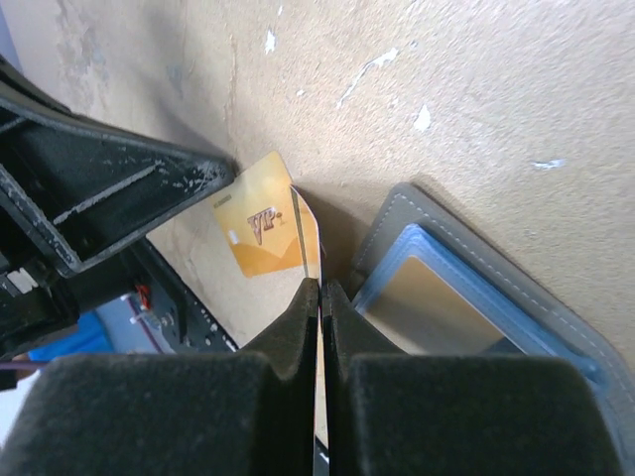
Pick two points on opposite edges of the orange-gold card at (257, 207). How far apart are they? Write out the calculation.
True span: about 5.4 cm
Edges: (240, 174), (289, 267)
Span in pixels = sqrt((289 - 240)^2 + (267 - 174)^2) = 105 px
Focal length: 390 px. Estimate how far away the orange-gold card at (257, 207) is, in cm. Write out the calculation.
Distance from the camera = focal length * true span / span in pixels = 390 * 5.4 / 105 = 20.1 cm
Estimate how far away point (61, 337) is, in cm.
34.2
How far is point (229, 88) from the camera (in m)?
0.18
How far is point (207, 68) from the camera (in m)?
0.18
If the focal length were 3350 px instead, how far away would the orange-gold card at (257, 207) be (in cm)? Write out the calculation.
Distance from the camera = focal length * true span / span in pixels = 3350 * 5.4 / 105 = 172.3 cm
